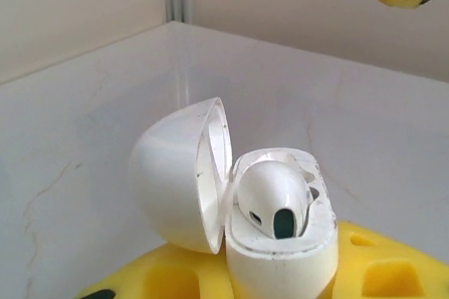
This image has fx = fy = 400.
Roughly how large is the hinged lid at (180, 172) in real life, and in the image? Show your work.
True size ≈ 2.7 cm
Edge pixels: (180, 109), (180, 246)
Size in the image = 246 - 109 = 137 px
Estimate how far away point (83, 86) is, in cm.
52.5
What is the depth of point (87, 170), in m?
0.38
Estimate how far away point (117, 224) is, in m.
0.32
